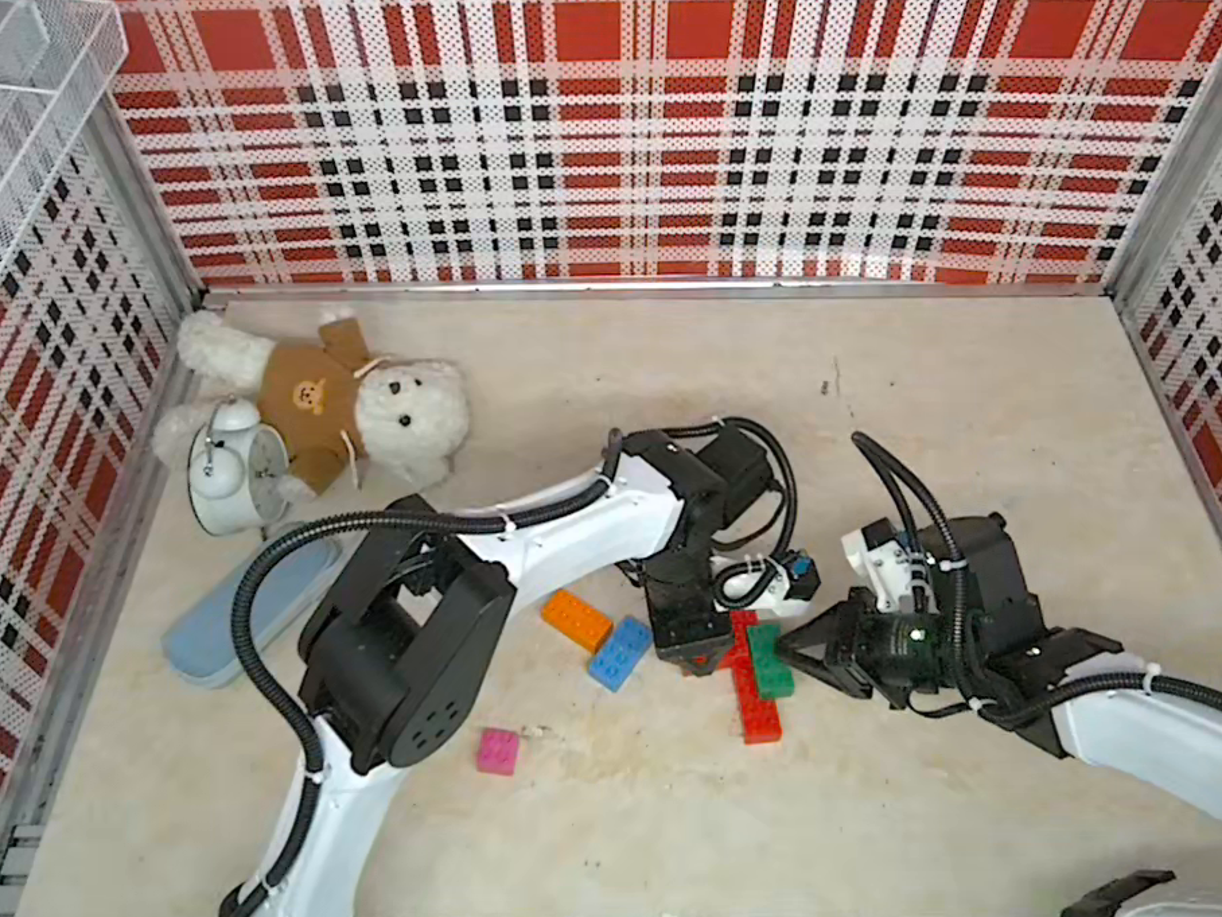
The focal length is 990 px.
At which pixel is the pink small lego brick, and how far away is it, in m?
(499, 752), 0.858 m
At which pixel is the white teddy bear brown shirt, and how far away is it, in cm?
(343, 411), 102.1 cm
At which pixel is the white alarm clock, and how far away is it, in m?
(238, 477), 0.931 m
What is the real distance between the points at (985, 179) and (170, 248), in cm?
98.1
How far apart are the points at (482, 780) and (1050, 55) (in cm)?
92.1
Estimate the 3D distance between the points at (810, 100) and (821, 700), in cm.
63.0
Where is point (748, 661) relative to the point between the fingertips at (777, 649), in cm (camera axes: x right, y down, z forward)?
-2.0, 2.1, 3.7
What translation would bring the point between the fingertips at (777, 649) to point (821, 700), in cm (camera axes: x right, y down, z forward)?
4.8, 5.9, 4.6
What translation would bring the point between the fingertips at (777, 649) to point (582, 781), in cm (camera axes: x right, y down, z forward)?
-16.9, 11.6, 0.3
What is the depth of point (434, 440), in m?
1.035
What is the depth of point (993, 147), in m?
1.131
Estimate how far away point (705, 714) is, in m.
0.891
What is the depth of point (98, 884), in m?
0.803
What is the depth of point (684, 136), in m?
1.132
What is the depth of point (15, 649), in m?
0.925
